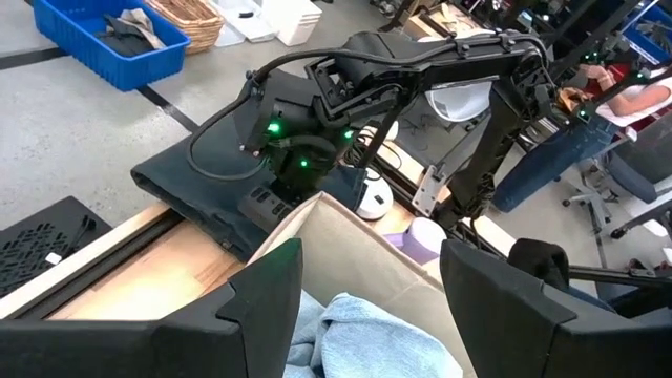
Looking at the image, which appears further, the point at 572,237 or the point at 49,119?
the point at 572,237

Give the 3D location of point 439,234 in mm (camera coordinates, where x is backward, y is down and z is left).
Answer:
(-430, 54, -127)

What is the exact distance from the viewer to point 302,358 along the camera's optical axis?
286 millimetres

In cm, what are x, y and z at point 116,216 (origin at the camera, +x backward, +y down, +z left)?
(-128.3, 9.4, 85.0)

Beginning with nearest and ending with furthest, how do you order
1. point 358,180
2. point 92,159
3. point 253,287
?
1. point 253,287
2. point 358,180
3. point 92,159

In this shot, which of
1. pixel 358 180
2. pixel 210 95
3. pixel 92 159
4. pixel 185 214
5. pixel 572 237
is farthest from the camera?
pixel 572 237

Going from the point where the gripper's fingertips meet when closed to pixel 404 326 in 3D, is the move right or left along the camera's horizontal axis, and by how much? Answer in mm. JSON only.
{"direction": "right", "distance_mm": 40}

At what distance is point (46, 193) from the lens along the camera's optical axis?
1220 mm

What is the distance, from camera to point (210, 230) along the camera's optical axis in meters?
0.461

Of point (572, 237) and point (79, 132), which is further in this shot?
point (572, 237)

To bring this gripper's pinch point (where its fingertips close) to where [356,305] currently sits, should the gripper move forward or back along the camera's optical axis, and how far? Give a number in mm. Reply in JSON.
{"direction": "forward", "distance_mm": 142}

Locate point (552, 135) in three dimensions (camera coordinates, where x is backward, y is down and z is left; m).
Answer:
(-2.188, -0.364, -1.387)

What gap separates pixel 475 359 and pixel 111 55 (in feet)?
6.383

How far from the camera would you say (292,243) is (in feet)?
0.320

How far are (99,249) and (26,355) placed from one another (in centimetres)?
46.6

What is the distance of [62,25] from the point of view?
5.146ft

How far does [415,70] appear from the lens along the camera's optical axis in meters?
0.328

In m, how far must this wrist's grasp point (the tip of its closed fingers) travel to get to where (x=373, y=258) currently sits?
0.271

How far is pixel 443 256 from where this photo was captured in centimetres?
10.1

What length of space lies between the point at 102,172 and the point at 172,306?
4.056ft

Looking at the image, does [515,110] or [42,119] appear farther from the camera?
[42,119]

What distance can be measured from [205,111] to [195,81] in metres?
0.259

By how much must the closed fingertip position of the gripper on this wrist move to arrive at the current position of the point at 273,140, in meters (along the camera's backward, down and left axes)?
(-0.225, -0.070, 0.075)

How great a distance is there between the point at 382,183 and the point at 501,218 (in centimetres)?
221.9

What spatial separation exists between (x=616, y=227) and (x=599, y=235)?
0.329m

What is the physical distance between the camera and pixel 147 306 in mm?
406

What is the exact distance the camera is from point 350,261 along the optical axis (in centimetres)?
38.8
